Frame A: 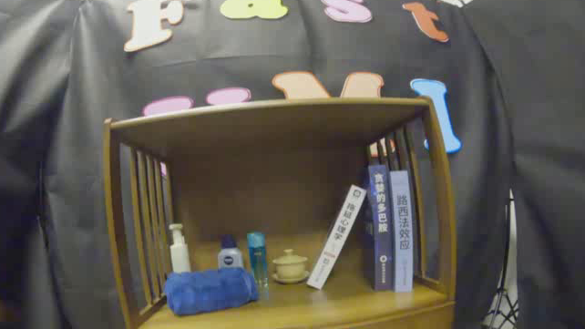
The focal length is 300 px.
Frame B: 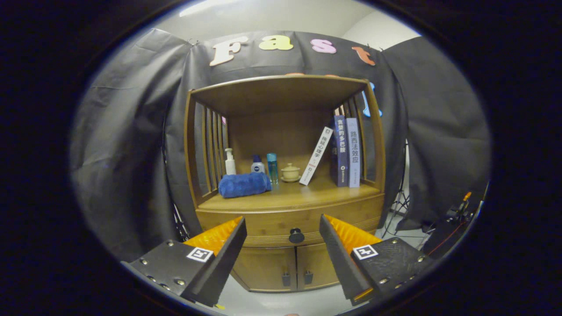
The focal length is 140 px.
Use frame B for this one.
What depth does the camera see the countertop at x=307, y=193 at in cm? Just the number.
44
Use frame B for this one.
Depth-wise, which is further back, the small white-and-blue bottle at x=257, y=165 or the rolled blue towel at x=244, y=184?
small white-and-blue bottle
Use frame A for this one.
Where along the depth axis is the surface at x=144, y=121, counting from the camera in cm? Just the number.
44
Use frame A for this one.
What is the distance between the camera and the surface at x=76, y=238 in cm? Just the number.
63
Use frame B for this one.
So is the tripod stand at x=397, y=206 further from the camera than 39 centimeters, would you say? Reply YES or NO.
YES.
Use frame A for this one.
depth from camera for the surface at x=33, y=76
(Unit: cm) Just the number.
60
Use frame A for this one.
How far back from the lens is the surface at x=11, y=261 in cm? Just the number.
46
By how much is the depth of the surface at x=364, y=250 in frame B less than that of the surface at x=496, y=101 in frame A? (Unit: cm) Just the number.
94
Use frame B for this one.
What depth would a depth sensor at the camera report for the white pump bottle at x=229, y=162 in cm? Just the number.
58
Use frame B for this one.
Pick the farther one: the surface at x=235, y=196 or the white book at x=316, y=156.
white book at x=316, y=156
